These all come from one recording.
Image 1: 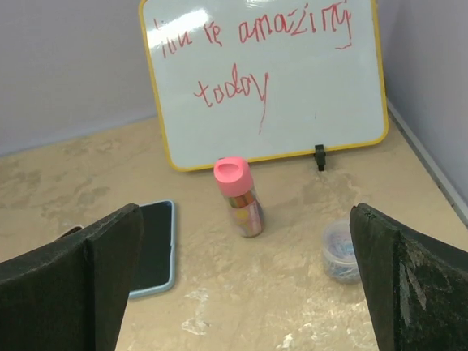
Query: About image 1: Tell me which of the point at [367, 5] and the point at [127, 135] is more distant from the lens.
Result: The point at [127, 135]
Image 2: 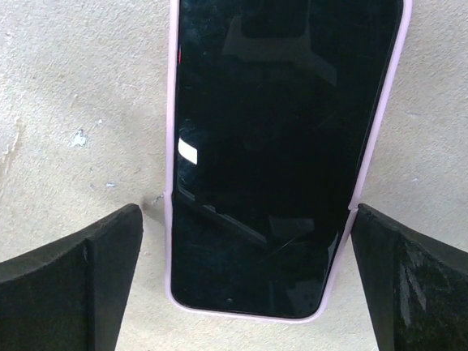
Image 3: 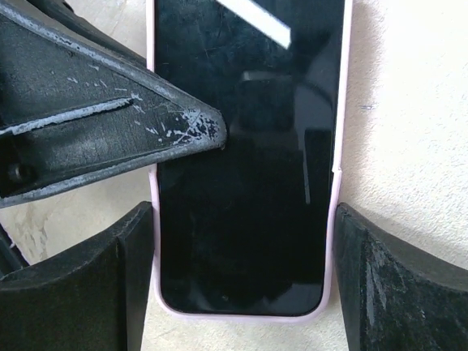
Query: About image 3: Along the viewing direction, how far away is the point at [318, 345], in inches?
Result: Approx. 6.2 inches
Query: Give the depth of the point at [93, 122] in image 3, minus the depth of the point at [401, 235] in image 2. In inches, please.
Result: 0.9 inches
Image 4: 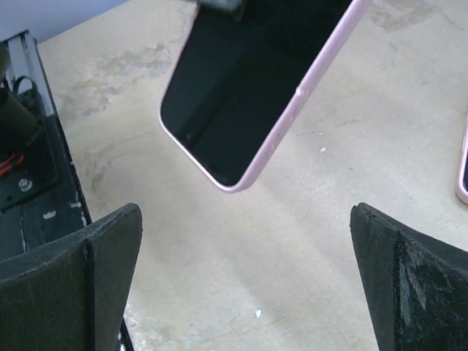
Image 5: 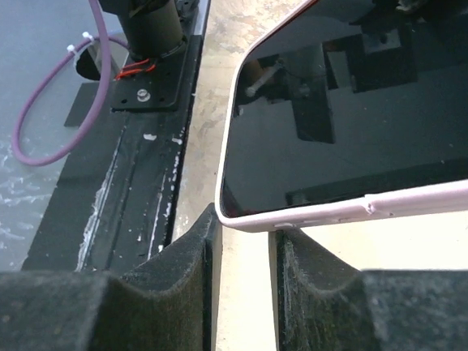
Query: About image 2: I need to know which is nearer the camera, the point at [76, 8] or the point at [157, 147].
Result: The point at [76, 8]
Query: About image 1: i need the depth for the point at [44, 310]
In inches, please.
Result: Approx. 3.2 inches
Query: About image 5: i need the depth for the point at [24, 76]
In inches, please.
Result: Approx. 16.7 inches
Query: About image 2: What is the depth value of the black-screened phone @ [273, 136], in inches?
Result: Approx. 5.2 inches
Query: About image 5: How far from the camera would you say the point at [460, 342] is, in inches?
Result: Approx. 1.2 inches
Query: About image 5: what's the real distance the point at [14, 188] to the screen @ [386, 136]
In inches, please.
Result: Approx. 13.6 inches
